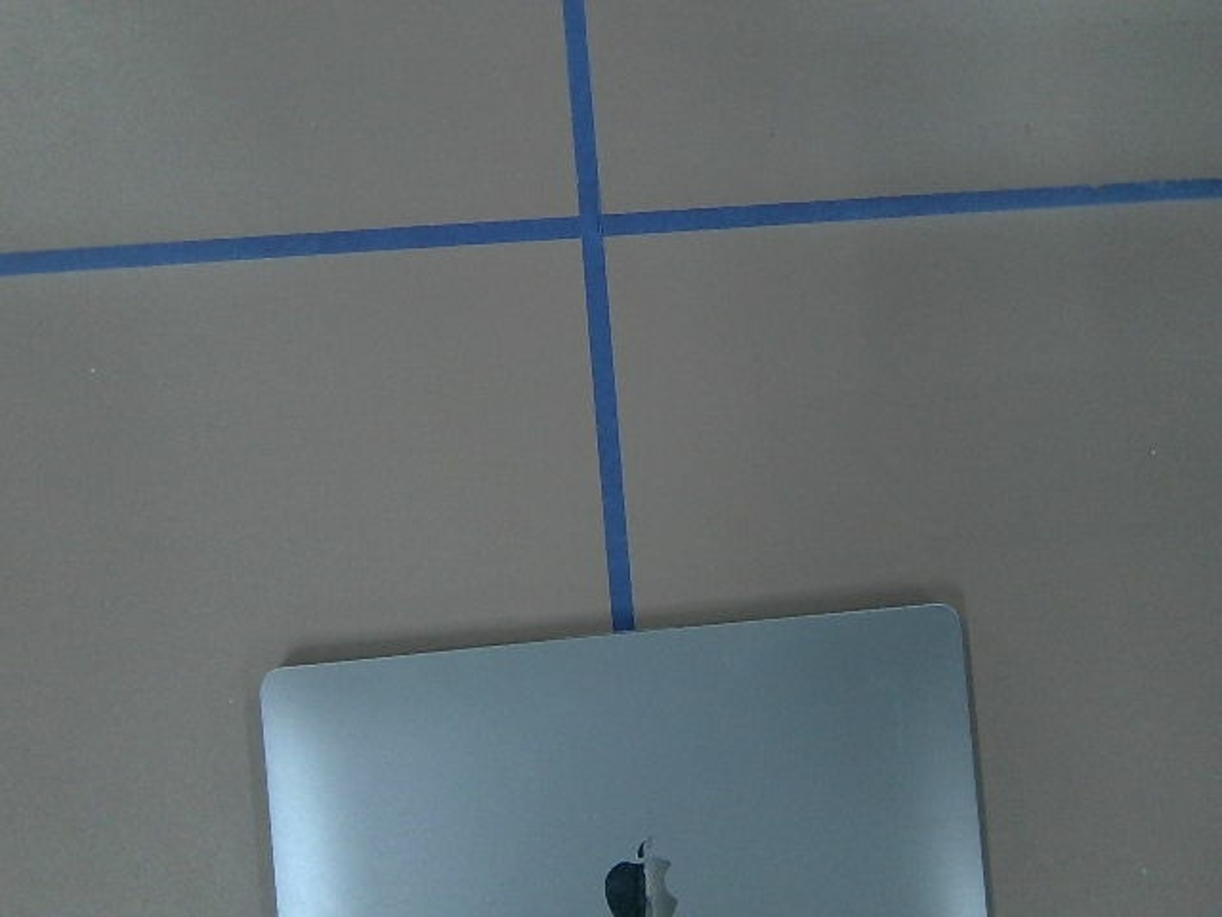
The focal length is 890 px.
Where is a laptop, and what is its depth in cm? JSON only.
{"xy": [757, 768], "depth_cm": 38.2}
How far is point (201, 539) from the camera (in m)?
0.38
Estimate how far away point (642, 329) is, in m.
0.39
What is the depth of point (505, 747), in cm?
37.7
